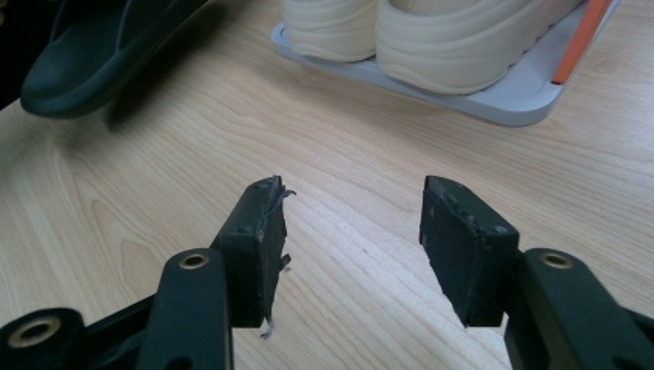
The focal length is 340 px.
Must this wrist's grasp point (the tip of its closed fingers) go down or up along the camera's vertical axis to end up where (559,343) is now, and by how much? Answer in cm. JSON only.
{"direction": "down", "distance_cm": 1.7}

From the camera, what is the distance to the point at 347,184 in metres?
0.209

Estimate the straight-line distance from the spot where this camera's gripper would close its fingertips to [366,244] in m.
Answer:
0.076

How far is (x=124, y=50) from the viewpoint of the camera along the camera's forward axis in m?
0.267

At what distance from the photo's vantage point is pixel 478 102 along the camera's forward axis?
0.667 ft

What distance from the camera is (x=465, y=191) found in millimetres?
92

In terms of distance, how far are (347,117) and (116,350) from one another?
204mm

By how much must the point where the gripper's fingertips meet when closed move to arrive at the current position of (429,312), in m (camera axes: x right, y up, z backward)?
(0.040, -0.051, -0.044)

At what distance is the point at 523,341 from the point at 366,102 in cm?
20.1

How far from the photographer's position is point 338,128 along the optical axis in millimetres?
237

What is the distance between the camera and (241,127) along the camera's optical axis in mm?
265

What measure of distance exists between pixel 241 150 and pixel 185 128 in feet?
0.222

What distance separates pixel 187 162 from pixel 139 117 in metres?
0.097

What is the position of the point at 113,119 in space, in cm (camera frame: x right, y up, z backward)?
(-20.5, 6.4, -32.1)

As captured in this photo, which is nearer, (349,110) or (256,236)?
(256,236)

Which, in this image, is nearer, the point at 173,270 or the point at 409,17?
the point at 173,270

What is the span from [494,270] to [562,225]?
0.389 feet

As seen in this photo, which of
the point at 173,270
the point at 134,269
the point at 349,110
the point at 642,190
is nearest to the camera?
the point at 173,270

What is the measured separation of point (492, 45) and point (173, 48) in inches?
13.04

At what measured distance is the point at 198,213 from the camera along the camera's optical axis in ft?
0.744

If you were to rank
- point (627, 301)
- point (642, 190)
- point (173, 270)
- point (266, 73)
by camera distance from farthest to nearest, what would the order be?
1. point (266, 73)
2. point (642, 190)
3. point (627, 301)
4. point (173, 270)

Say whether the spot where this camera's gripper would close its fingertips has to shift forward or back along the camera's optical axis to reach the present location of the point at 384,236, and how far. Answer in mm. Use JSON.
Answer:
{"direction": "forward", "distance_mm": 71}

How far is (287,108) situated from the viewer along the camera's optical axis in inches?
10.39

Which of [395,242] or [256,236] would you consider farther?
[395,242]

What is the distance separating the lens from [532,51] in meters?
0.216

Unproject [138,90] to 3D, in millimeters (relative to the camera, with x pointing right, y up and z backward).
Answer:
(-192, 98, -340)

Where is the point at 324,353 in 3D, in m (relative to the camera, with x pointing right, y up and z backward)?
(0.000, -0.080, -0.158)
